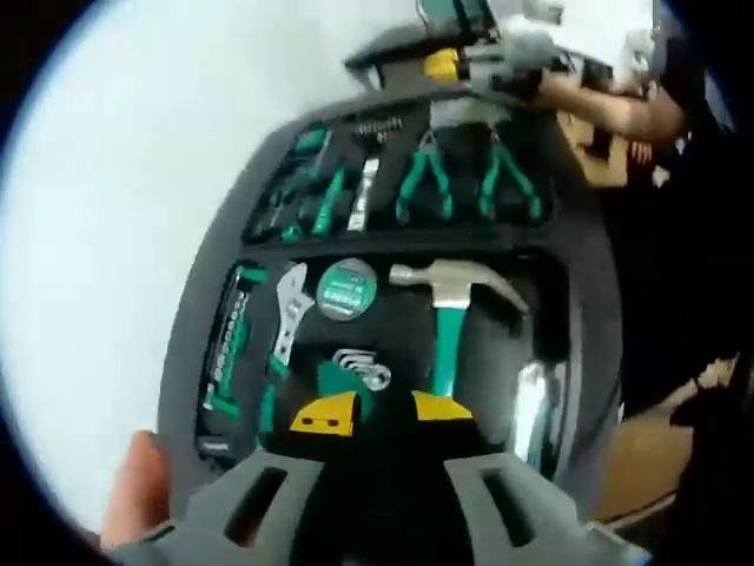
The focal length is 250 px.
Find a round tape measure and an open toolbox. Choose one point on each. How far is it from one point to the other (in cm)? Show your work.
Round tape measure: pixel (346, 289), depth ~ 20.5 cm
Open toolbox: pixel (189, 342), depth ~ 31.9 cm
Difference across the image ~ 31.0 cm
Depth difference = 31.9 - 20.5 = 11.4 cm
Distance = sqrt(difference across the image**2 + depth difference**2) = sqrt(31.0**2 + 11.4**2) = 33.0 cm
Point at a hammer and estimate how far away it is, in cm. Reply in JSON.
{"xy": [448, 295], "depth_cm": 17.8}
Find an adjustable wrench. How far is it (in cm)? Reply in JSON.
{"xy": [285, 316], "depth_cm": 22.3}
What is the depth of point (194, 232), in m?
0.443
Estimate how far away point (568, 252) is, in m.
0.152
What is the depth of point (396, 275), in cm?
19.9
